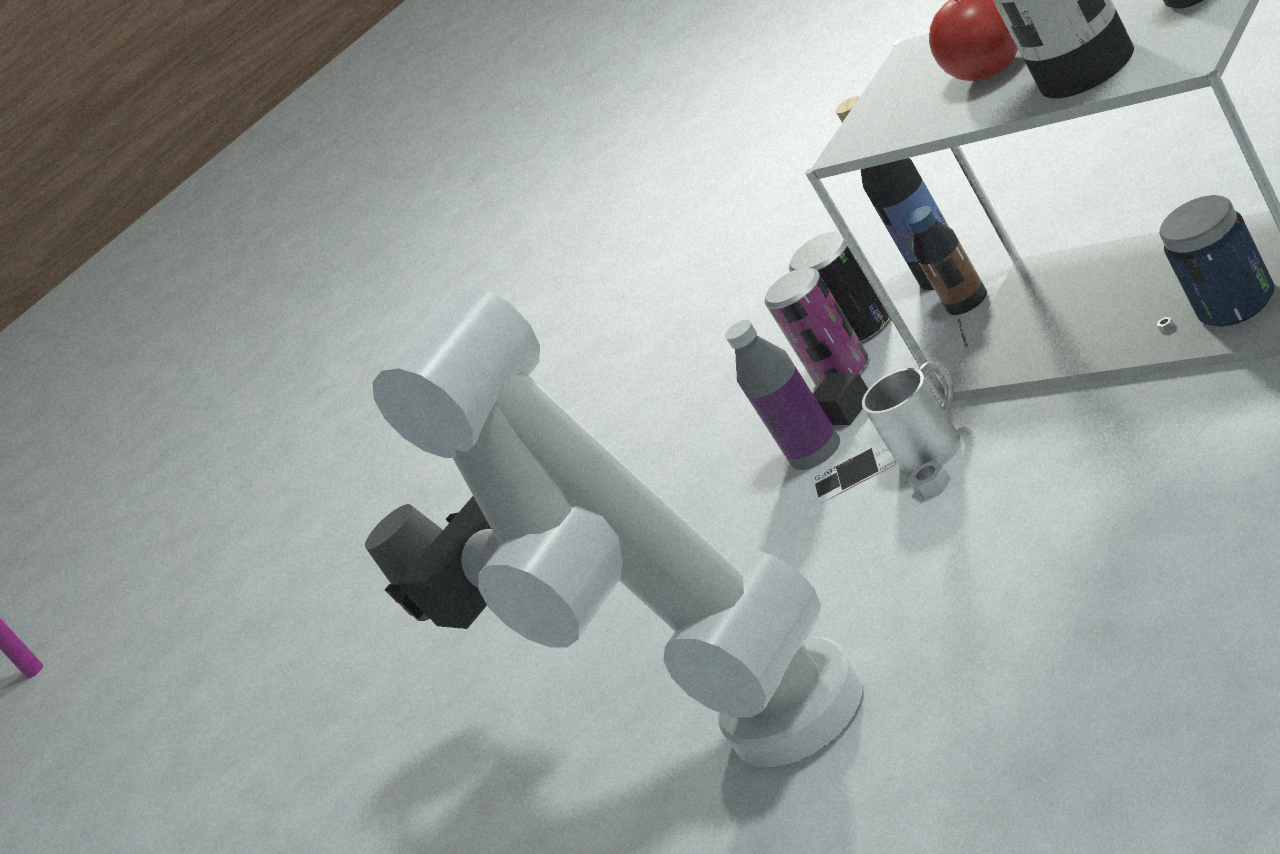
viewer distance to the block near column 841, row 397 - 2.1m.
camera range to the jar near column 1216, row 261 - 1.8m.
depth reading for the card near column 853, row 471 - 2.1m.
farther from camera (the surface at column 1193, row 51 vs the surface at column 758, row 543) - The surface at column 758, row 543.
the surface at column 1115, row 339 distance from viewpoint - 2.0m.
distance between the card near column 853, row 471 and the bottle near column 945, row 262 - 0.3m.
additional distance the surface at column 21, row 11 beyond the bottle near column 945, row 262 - 2.0m.
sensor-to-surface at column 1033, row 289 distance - 2.1m.
